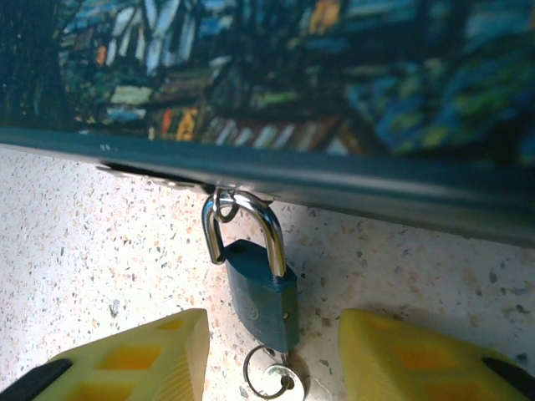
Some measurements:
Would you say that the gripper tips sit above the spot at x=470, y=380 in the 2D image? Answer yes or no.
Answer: Yes.
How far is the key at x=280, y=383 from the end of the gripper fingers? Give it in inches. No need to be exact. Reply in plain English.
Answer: The Euclidean distance from the gripper fingertips to the key at x=280, y=383 is 1 in.
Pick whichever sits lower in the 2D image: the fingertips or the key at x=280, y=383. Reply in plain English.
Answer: The key at x=280, y=383 is lower in the 2D image.
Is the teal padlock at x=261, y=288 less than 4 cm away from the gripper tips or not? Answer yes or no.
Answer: Yes.
